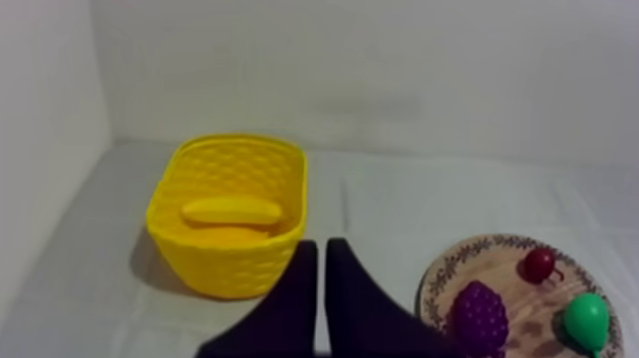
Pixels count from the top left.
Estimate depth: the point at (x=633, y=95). Depth: 71.3 centimetres.
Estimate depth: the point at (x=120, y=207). Depth: 62.1 centimetres.
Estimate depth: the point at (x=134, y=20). Depth: 63.8 centimetres.
